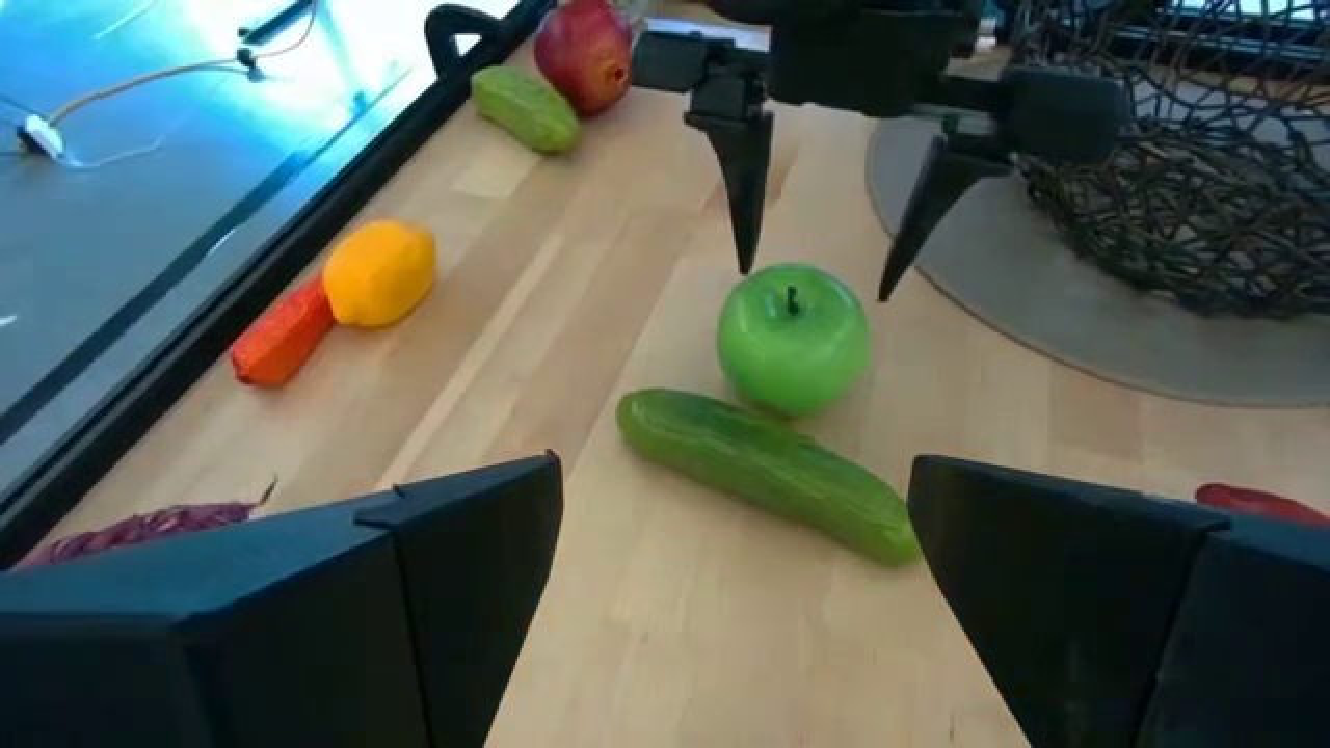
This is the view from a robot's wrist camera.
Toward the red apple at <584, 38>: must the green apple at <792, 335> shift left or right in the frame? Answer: left
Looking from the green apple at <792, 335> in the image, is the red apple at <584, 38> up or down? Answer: up
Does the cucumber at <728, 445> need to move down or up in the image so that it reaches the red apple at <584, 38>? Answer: up
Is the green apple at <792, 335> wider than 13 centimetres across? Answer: no
